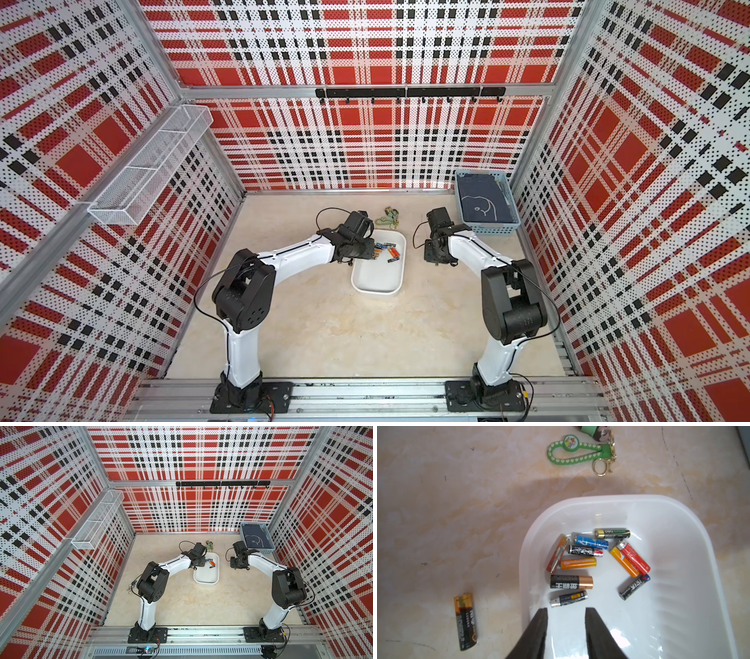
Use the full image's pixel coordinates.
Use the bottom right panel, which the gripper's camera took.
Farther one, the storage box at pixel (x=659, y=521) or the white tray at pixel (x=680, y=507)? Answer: The storage box
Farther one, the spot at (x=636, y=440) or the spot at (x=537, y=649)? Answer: The spot at (x=636, y=440)
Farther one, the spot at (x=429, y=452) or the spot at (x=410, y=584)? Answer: The spot at (x=429, y=452)
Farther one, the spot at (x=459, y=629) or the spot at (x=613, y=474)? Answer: The spot at (x=613, y=474)
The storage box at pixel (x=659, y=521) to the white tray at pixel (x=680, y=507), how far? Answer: About 27 millimetres
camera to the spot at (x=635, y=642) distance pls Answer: About 159 millimetres
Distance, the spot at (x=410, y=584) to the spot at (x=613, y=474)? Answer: About 273 millimetres
